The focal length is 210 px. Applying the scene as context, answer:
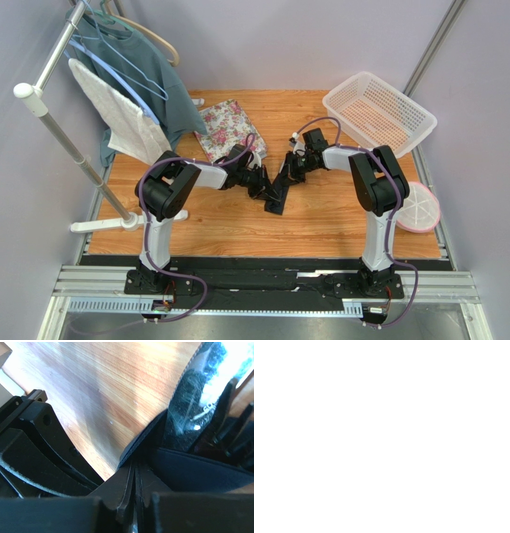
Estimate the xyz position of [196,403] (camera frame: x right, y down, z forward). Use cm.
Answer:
(2.9, -1.4, 8.5)

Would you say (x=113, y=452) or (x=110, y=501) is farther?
(x=113, y=452)

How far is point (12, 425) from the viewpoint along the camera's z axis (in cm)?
13.0

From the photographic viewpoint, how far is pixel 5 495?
0.429 ft

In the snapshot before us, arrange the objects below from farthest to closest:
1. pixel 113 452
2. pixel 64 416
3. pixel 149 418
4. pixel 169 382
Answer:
pixel 64 416 > pixel 113 452 > pixel 149 418 > pixel 169 382

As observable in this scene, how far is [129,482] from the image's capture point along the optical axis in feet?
0.313

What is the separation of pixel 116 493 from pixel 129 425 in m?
0.070

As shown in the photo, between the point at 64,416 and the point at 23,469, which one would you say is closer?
the point at 23,469

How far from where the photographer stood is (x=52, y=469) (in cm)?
14.3

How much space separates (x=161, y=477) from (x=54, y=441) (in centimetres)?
7.8

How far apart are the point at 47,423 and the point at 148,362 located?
0.273 ft

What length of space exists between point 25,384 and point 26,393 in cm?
3.6

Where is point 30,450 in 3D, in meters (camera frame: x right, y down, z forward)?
(-0.059, 0.008, 0.130)

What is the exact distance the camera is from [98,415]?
17.8cm

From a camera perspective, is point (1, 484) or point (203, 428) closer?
point (203, 428)

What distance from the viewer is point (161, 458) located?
0.382 ft

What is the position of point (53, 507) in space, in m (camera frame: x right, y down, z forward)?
(-0.012, 0.011, 0.034)

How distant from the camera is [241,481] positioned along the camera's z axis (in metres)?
0.081

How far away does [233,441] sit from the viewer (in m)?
0.079

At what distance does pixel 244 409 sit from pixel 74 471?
12.4cm

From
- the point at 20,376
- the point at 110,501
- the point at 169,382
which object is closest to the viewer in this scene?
the point at 110,501

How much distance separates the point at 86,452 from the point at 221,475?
0.198m

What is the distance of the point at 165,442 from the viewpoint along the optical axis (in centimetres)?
11.3
